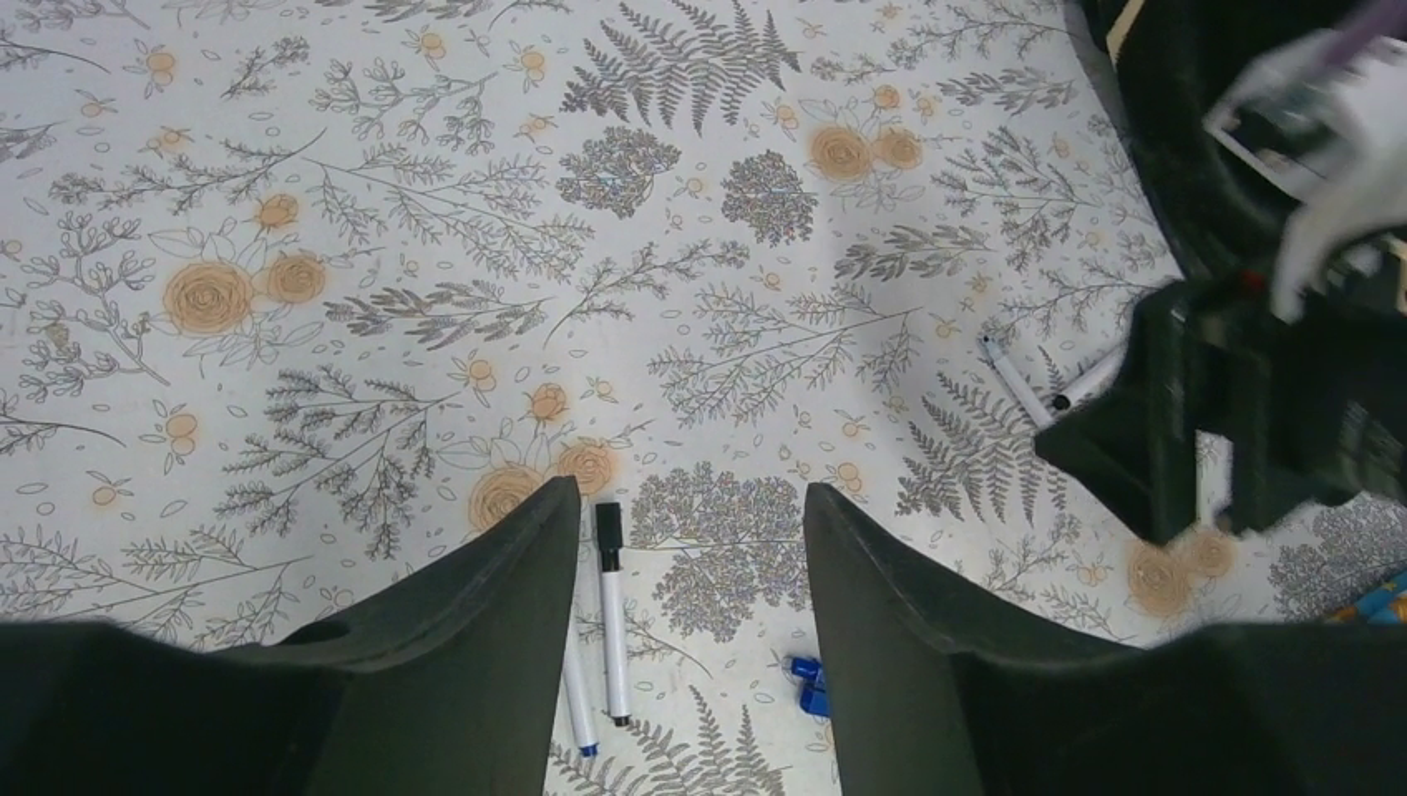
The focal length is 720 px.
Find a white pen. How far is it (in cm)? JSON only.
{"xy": [608, 509], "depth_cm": 35.2}
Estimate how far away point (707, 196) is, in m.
0.418
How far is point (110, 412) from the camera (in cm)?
33.0
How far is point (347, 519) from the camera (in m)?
0.337
